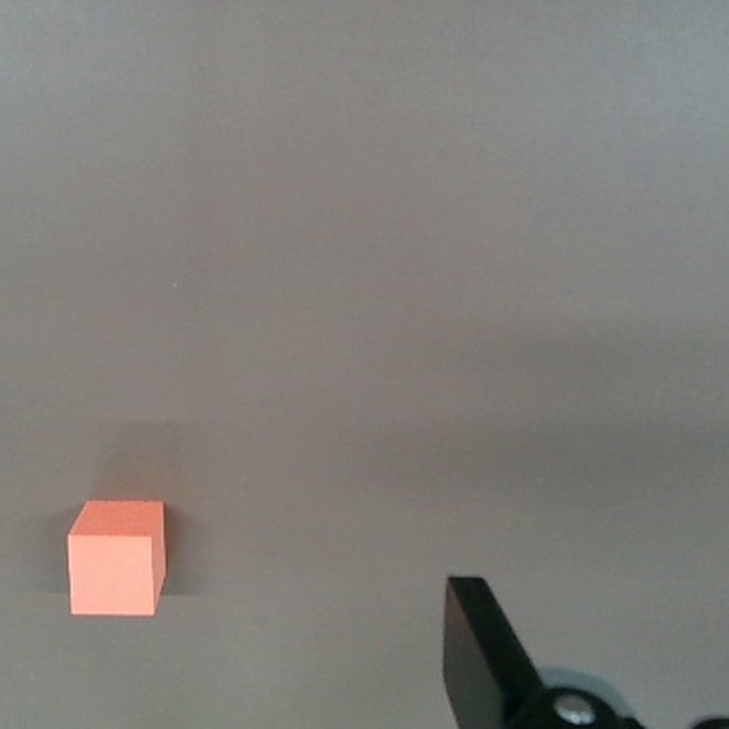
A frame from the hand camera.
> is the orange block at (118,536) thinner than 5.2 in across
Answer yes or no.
Yes
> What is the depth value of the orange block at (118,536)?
About 21.9 in
